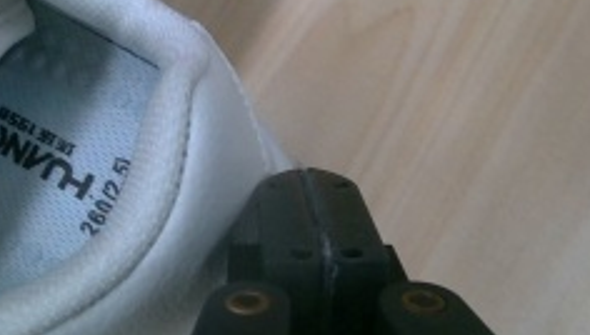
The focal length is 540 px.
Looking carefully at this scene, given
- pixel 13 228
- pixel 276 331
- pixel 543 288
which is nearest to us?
pixel 276 331

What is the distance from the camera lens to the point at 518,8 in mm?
197

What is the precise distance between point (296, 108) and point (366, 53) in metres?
0.031

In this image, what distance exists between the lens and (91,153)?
13.0cm

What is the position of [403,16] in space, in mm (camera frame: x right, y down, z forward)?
(38, -53, 196)

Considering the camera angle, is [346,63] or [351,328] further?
[346,63]

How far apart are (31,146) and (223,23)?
0.089 metres

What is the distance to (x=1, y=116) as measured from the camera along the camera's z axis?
0.128m

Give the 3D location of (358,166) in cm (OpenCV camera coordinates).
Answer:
(2.1, 0.0, 18.7)

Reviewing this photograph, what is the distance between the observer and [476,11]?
19.7cm

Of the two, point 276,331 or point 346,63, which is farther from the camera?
point 346,63

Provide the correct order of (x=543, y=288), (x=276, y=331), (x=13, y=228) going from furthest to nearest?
(x=543, y=288), (x=13, y=228), (x=276, y=331)

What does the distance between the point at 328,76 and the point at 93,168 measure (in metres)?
0.092

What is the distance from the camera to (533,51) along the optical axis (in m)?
0.195

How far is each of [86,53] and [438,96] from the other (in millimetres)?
118

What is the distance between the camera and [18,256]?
0.126 m

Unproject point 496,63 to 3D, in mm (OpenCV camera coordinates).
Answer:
(69, -36, 194)

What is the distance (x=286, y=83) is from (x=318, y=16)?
27 millimetres

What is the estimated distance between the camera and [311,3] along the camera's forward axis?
196 millimetres

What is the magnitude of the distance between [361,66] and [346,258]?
0.423 ft

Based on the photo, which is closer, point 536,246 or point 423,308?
point 423,308

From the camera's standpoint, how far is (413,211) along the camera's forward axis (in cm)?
18.5

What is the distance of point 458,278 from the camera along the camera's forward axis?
0.598 ft
